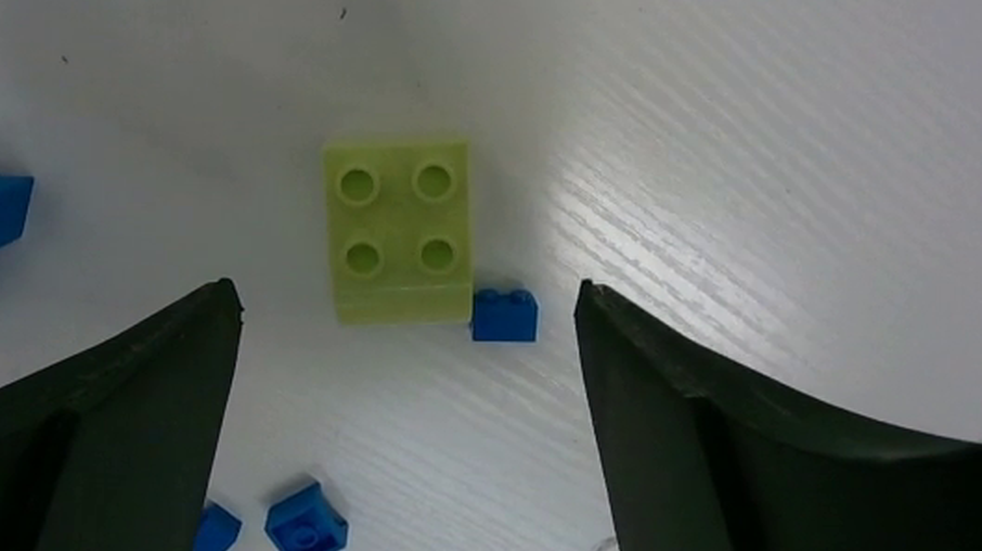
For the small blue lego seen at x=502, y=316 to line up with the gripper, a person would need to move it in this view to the left.
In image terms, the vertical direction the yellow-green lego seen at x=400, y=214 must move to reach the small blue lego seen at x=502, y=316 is down.
